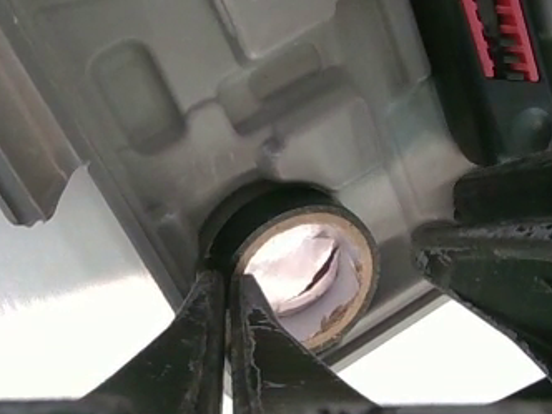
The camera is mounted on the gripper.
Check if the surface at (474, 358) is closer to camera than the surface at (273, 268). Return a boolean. False
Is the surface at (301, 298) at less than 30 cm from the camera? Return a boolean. True
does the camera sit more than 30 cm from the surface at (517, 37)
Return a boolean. False
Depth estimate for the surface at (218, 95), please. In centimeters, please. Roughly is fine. 15
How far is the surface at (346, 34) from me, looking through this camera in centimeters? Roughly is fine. 16
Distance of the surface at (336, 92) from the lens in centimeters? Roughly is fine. 16
